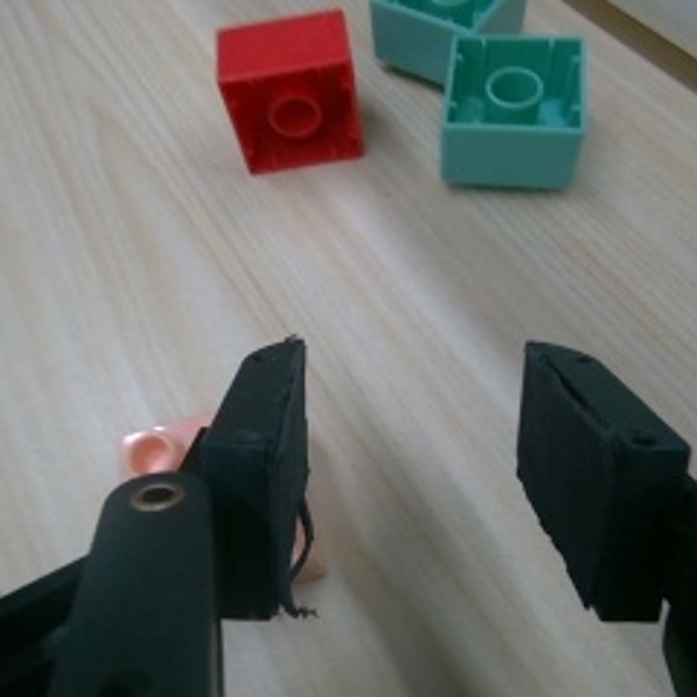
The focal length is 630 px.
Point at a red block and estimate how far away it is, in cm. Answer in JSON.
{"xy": [291, 88], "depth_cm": 15.1}
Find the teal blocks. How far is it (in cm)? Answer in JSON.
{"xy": [515, 108], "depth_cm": 14.5}
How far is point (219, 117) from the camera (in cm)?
18.3
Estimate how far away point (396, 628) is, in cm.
11.7
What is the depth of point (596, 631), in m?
0.114
